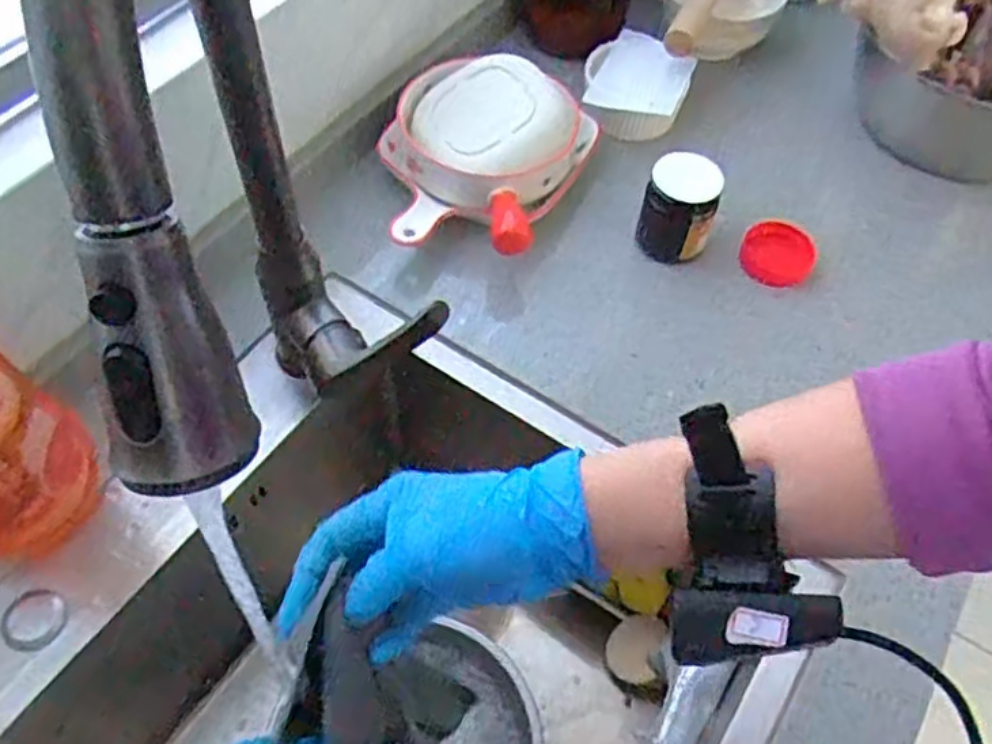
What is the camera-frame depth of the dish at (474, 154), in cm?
69.4
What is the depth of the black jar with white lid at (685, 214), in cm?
67.6
